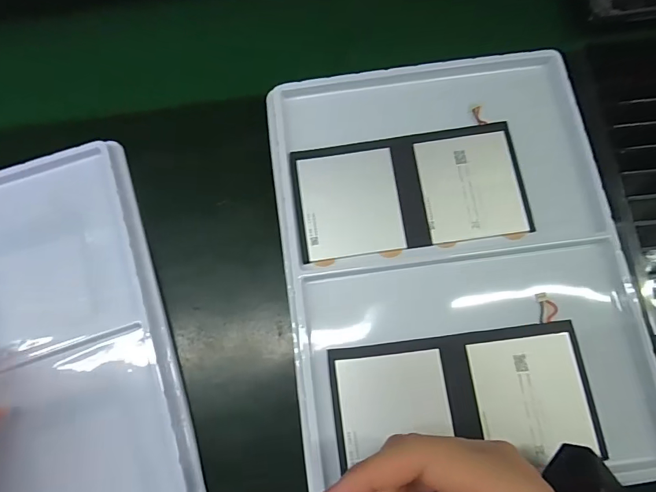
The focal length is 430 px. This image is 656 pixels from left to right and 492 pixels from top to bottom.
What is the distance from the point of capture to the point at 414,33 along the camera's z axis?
48.3 centimetres

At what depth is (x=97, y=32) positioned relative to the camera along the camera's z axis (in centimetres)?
50.8

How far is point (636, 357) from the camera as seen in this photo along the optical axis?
0.292m

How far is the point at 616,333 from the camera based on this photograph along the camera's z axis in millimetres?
303

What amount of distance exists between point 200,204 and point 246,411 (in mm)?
176

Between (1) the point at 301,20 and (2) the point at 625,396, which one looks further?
(1) the point at 301,20

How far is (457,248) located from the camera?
12.52 inches

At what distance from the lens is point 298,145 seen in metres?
0.345

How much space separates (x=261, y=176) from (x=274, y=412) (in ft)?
0.636

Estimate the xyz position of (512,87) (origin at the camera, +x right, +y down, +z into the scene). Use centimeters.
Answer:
(14.8, -12.8, 34.2)

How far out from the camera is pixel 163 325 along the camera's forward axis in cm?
33.8

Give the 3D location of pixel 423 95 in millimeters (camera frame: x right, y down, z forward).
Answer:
(76, -120, 339)

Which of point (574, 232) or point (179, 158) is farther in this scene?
point (179, 158)

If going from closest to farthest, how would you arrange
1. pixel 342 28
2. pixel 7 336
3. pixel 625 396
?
1. pixel 625 396
2. pixel 7 336
3. pixel 342 28

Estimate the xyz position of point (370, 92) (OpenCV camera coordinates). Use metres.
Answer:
(0.034, -0.124, 0.343)

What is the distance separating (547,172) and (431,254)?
0.357 ft

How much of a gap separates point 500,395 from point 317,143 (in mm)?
230

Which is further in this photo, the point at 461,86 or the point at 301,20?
the point at 301,20

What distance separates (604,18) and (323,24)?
0.306 m

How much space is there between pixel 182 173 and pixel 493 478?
322 mm

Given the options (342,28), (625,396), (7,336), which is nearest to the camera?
(625,396)

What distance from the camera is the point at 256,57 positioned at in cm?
55.2

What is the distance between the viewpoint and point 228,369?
1.105 feet
